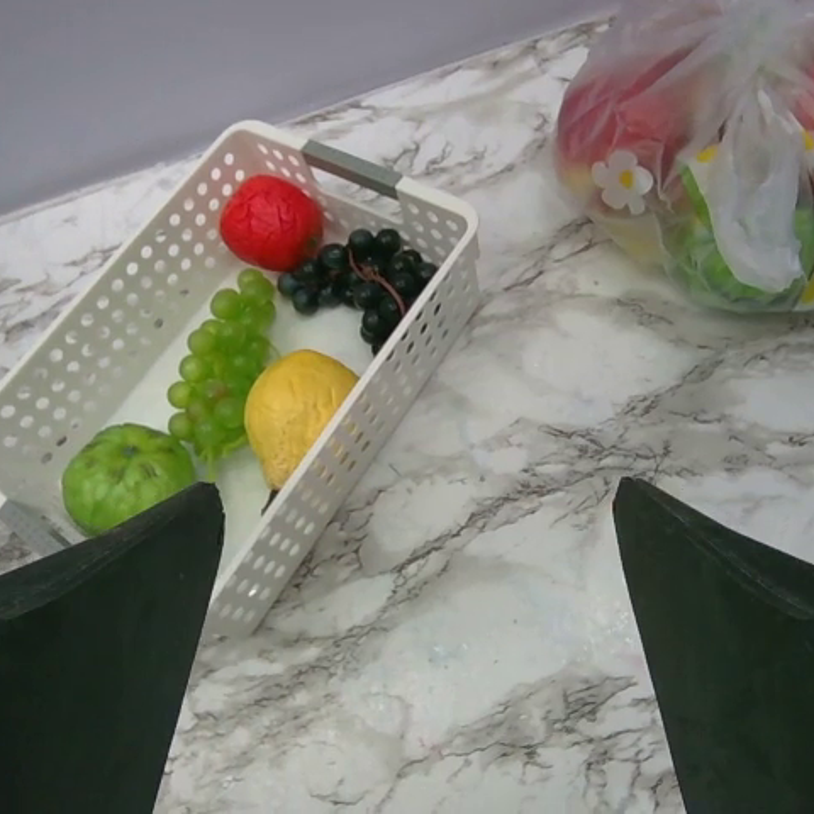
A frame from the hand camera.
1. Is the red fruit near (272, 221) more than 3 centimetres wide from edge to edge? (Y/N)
Y
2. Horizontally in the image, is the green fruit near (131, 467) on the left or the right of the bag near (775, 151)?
left
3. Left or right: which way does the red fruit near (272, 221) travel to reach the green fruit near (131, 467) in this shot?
left
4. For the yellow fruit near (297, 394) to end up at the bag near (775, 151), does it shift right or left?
right
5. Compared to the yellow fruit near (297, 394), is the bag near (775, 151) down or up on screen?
up
